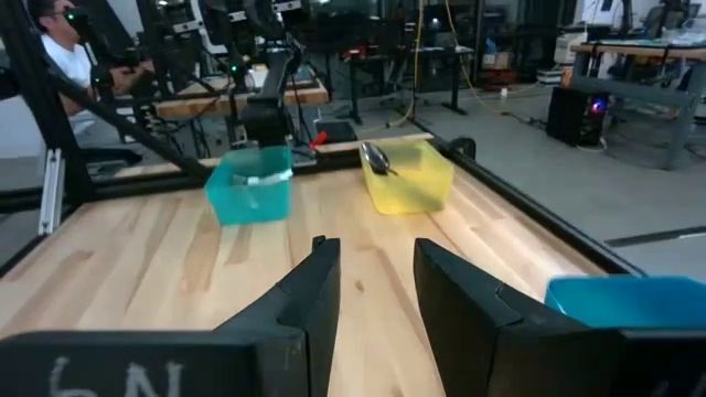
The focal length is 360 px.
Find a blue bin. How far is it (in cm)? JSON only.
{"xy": [244, 203], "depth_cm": 53.6}
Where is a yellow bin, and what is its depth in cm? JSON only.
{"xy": [410, 192], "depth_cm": 54.3}
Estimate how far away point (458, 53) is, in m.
4.24
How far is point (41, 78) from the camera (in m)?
0.57
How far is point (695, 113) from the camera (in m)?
2.55
